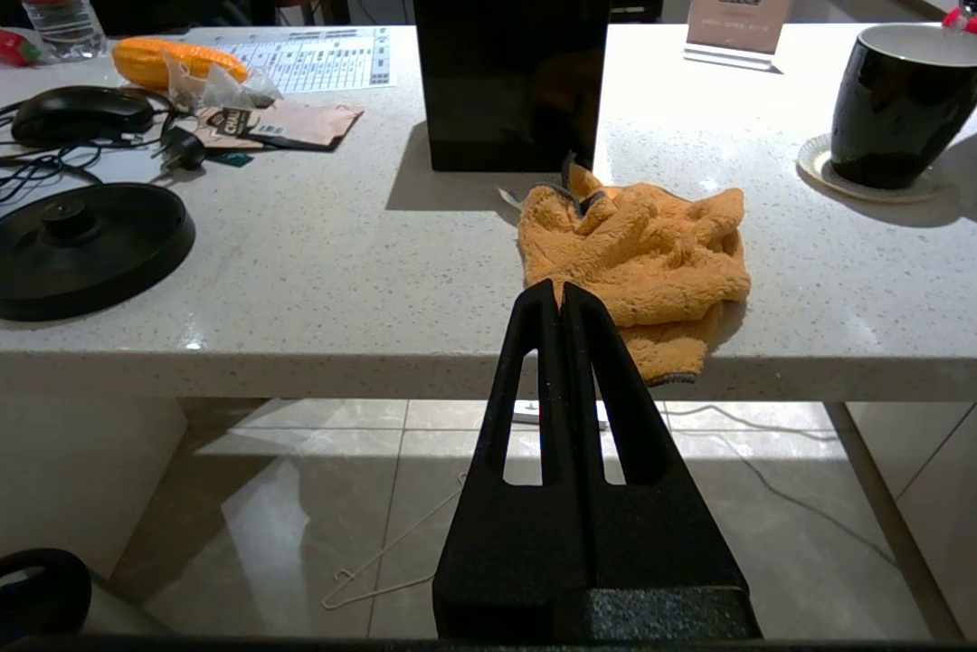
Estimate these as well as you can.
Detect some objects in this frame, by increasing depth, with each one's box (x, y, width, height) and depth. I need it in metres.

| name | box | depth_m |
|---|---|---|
| orange cloth | [518, 165, 233, 220] | 0.362 |
| black box | [414, 0, 196, 172] | 0.438 |
| white coaster | [797, 134, 146, 70] | 0.494 |
| black computer mouse | [11, 86, 143, 62] | 0.523 |
| yellow corn | [112, 37, 137, 54] | 0.593 |
| white printed paper | [199, 27, 195, 68] | 0.693 |

